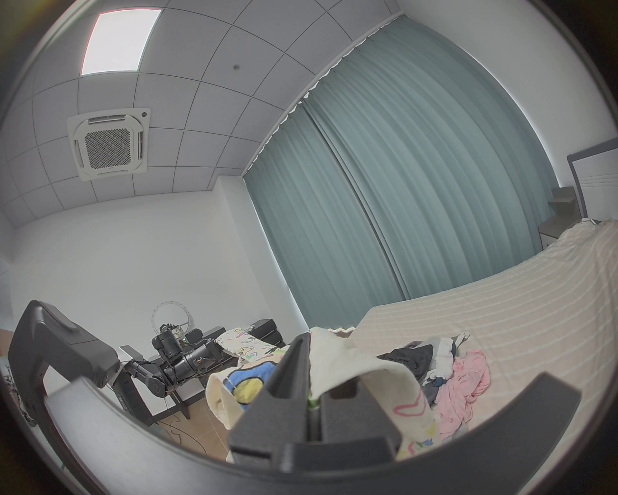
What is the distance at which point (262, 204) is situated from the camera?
2.54m

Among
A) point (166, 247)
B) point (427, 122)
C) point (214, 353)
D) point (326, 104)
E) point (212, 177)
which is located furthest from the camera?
point (212, 177)

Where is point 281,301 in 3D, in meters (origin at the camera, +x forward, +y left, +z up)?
(2.395, 0.406, -0.798)

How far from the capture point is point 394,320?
1032 mm

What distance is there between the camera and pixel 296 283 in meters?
2.42

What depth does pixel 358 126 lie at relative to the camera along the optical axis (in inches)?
53.72

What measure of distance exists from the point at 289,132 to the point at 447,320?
2468 millimetres

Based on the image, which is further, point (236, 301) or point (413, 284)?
point (236, 301)

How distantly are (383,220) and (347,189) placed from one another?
47.5cm

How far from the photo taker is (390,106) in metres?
1.12

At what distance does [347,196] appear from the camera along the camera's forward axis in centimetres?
162.4

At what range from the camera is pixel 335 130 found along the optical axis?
1529mm

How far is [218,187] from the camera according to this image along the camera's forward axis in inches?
98.09

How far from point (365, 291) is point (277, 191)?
5.678 feet

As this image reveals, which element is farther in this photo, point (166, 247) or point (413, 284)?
point (166, 247)

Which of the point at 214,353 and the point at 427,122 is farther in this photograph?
the point at 427,122

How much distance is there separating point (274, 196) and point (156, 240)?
1802 mm

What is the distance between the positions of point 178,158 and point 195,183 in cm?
65.8

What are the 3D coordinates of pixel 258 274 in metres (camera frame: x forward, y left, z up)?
(2.316, 0.719, -0.377)

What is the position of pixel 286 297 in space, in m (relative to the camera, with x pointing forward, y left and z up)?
(2.471, 0.338, -0.764)

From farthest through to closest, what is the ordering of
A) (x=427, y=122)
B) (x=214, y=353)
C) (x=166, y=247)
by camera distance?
(x=166, y=247) → (x=427, y=122) → (x=214, y=353)

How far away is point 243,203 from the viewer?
8.405 ft

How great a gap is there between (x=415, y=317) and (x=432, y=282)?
1.809ft
